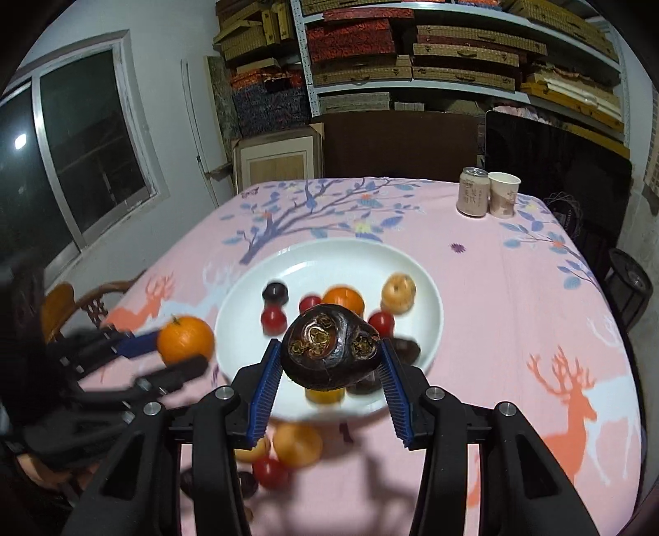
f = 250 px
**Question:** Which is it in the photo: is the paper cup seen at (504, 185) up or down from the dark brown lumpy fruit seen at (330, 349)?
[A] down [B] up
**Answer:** B

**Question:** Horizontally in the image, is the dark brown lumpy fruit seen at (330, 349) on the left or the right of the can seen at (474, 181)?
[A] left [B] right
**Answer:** A

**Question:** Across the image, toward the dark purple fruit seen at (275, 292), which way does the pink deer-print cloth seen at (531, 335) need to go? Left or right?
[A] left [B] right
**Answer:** A

